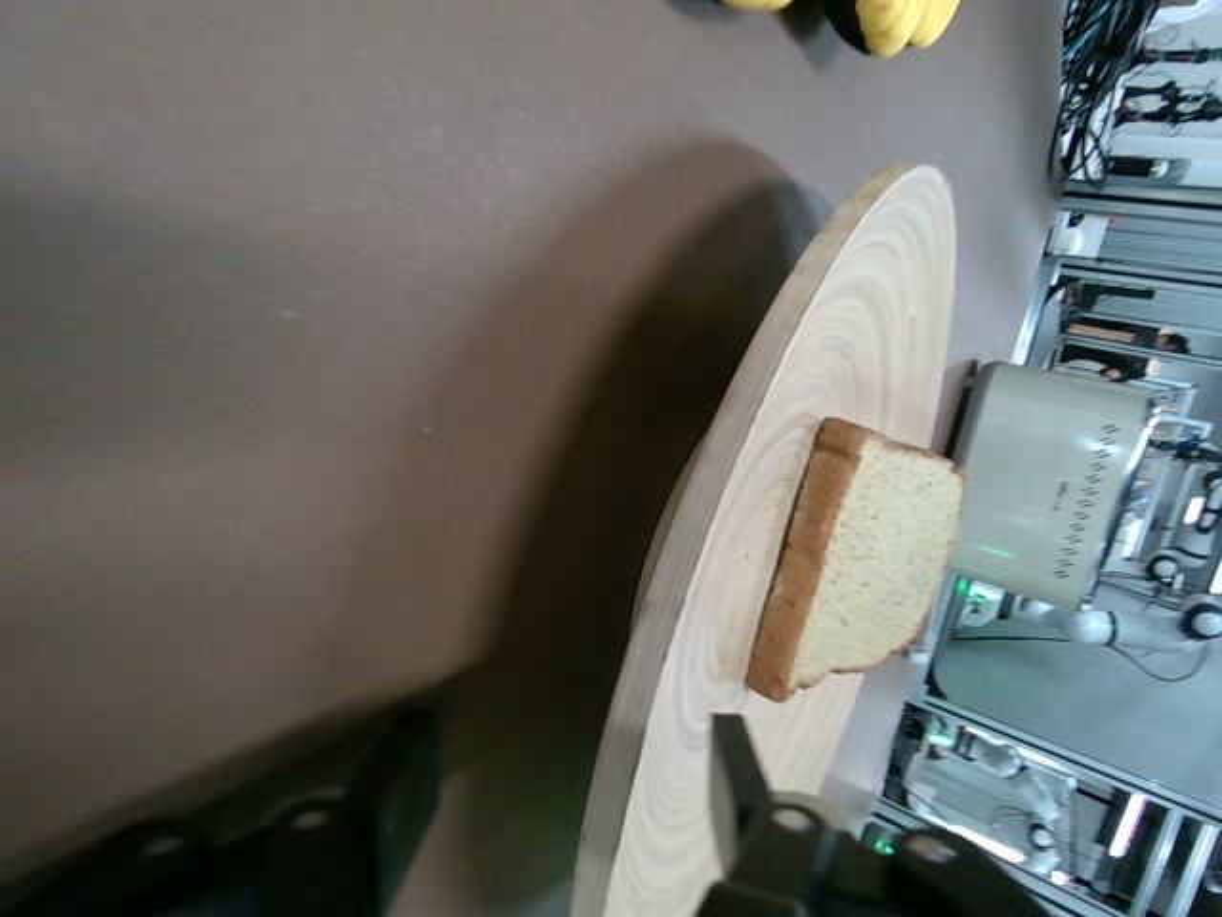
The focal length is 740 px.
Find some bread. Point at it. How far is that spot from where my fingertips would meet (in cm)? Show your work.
Where the fingertips would meet: pixel (570, 746), depth ≈ 16.4 cm
Bread: pixel (860, 574), depth ≈ 25.5 cm
Forward = object depth - fingertip depth = 25.5 - 16.4 = 9.1 cm
Right of the fingertips ≈ 9.4 cm
Down from the fingertips ≈ -2.5 cm
Distance = √(forward² + right² + down²) = √(9.1² + 9.4² + (-2.5)²) = 13.3 cm
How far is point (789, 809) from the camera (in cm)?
11.5
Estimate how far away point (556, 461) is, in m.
0.162
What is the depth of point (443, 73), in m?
0.109
